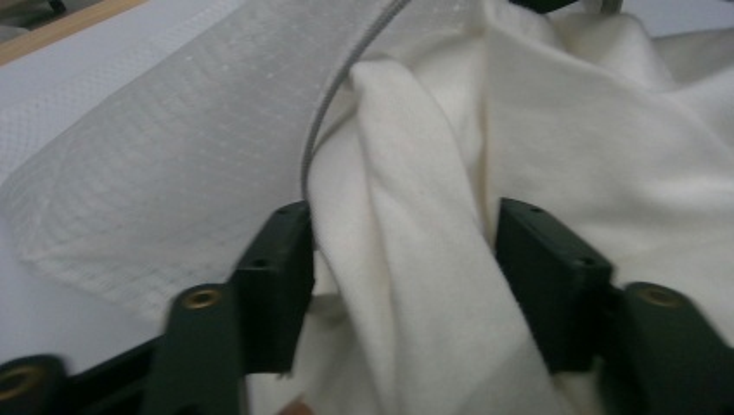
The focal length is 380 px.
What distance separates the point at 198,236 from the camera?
0.590 ft

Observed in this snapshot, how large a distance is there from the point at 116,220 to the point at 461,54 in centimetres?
17.1

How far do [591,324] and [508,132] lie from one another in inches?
2.81

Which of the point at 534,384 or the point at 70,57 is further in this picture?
the point at 70,57

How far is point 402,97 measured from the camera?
108mm

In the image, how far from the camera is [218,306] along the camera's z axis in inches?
2.55

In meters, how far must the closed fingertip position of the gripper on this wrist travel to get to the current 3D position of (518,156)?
0.044

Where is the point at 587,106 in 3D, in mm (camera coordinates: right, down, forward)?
(67, -31, 114)

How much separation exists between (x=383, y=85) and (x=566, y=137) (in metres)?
0.059

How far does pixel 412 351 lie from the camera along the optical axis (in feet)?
0.245

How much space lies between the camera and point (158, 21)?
0.309m

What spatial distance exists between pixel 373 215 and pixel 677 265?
2.96 inches

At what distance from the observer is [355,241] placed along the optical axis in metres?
0.091

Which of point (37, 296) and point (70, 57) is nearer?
point (37, 296)

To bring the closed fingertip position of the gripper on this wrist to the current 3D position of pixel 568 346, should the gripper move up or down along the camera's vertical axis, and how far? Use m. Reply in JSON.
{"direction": "down", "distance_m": 0.025}

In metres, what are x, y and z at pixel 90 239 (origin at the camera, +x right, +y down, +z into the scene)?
(-0.131, 0.015, 0.177)

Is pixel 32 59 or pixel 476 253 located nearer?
pixel 476 253

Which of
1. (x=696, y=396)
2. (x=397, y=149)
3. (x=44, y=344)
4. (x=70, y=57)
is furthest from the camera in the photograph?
(x=70, y=57)

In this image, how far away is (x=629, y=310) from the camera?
6.3cm

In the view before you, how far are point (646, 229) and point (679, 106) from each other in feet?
0.133

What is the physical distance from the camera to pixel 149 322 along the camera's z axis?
161 mm

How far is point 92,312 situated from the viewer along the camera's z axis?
0.167 metres

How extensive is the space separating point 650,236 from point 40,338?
0.231m

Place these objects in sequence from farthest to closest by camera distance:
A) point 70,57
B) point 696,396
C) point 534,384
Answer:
point 70,57 → point 534,384 → point 696,396

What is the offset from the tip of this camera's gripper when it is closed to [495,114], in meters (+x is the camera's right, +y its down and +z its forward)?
(0.034, -0.034, 0.017)

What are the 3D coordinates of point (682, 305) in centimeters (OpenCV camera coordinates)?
(5.4, 1.7, 6.4)

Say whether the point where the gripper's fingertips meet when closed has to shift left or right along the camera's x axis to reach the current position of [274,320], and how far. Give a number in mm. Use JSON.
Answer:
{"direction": "left", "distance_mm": 28}
